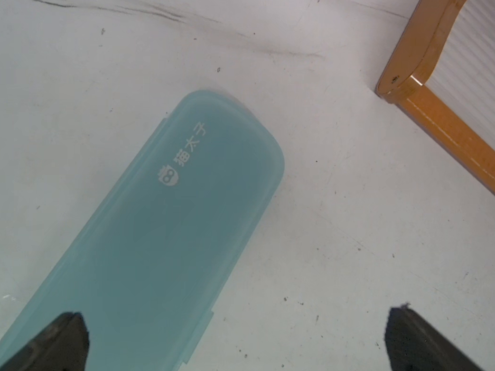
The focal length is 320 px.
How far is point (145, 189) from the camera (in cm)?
15.9
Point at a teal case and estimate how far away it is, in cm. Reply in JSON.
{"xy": [140, 274], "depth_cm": 15.3}
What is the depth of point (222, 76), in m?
0.203
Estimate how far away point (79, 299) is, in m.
0.144
